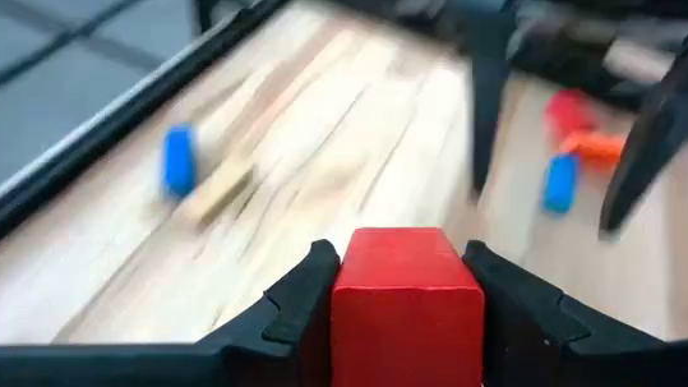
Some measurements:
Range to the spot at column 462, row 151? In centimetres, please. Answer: Approx. 46.0 centimetres
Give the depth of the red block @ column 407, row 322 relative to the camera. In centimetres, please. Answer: Approx. 7.4 centimetres
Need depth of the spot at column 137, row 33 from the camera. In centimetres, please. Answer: Approx. 188.9 centimetres
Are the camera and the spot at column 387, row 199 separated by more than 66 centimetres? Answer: Nope
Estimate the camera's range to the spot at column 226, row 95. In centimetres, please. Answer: Approx. 47.4 centimetres
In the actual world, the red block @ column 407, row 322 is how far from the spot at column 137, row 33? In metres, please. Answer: Approx. 2.178 metres
